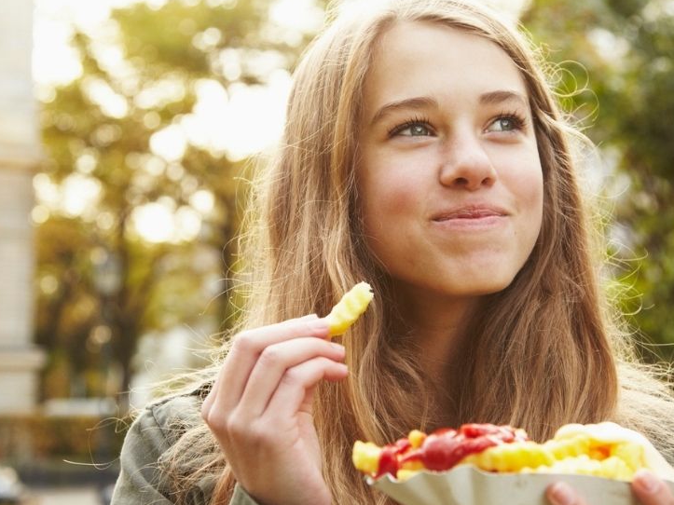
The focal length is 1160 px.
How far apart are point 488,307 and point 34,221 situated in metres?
31.3

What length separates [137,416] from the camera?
2.31 m

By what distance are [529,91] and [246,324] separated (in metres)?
0.78

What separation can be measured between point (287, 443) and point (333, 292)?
647mm

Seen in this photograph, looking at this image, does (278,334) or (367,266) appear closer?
(278,334)

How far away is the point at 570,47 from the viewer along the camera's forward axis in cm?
837

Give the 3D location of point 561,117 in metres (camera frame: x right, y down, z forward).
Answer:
(0.50, -0.30, 2.54)

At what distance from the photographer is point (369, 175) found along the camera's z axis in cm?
221

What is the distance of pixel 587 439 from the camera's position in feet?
5.21

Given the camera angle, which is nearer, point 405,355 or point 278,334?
point 278,334

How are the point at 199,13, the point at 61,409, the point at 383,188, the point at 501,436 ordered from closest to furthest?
the point at 501,436, the point at 383,188, the point at 199,13, the point at 61,409

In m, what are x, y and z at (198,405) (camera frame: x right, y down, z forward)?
(-0.27, 0.30, 2.26)

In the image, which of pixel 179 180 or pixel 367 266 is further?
pixel 179 180

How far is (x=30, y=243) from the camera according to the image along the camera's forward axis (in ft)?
85.4

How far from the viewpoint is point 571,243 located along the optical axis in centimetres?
247

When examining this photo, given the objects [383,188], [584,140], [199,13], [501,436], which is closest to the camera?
[501,436]

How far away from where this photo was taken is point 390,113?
84.9 inches

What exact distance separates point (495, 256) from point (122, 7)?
23.6 metres

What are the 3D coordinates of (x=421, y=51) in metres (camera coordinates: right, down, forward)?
(0.16, -0.38, 2.19)

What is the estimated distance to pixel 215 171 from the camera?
85.6 ft

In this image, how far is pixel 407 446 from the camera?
1595 millimetres

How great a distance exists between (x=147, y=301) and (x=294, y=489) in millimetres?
34600

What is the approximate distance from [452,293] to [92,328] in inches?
1632
